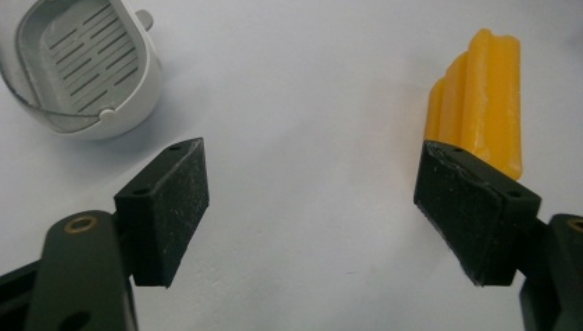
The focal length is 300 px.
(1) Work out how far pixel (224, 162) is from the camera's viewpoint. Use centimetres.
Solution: 23.0 cm
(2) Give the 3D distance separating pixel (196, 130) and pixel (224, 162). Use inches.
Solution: 1.4 in
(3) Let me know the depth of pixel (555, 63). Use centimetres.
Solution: 28.6 cm
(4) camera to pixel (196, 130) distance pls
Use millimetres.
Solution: 239 mm
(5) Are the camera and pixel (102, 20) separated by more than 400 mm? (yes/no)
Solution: no
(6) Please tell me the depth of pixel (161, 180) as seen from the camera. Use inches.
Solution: 3.0 in
